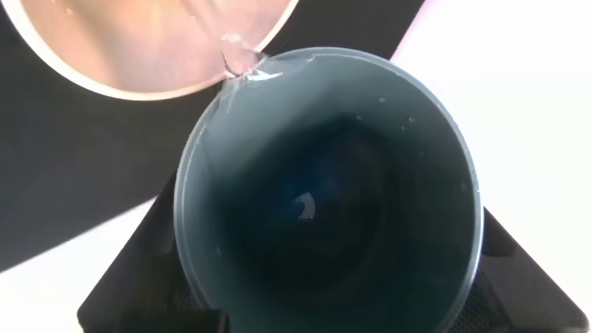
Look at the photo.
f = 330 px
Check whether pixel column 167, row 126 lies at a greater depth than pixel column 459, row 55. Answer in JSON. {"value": false}
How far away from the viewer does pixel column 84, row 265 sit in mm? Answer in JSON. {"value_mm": 374}
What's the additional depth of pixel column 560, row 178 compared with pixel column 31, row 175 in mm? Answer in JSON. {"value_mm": 187}
